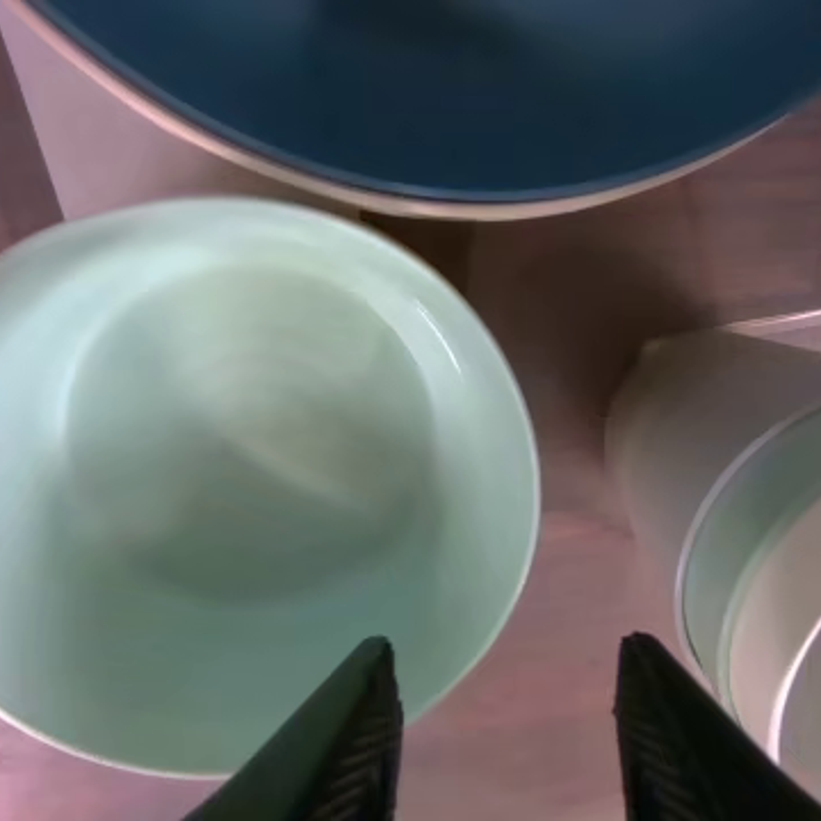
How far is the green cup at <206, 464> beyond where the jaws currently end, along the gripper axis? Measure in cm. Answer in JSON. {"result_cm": 11.1}
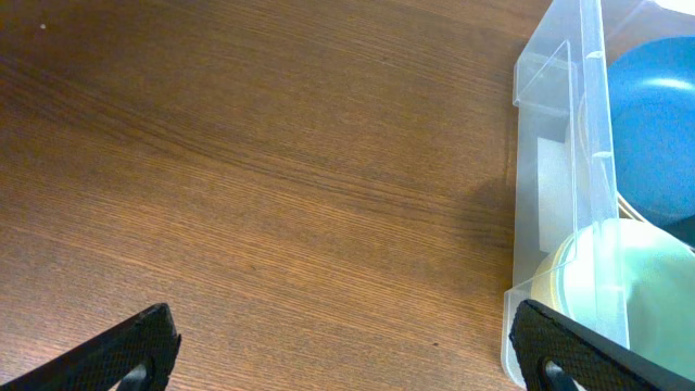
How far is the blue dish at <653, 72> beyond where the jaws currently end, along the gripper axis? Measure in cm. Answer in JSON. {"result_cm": 28.9}
